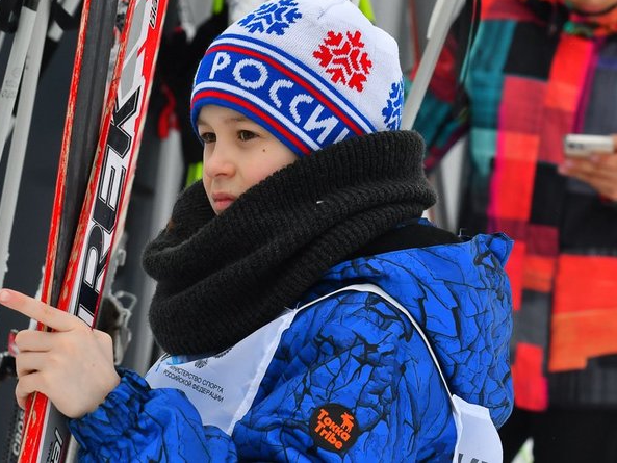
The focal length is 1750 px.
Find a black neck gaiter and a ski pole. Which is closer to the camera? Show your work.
Black neck gaiter: pixel (278, 237), depth ≈ 159.9 cm
Ski pole: pixel (25, 112), depth ≈ 209.8 cm
Comparison: 159.9 < 209.8
Answer: black neck gaiter
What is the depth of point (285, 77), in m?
1.655
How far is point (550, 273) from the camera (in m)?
2.615
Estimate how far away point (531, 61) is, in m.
2.670
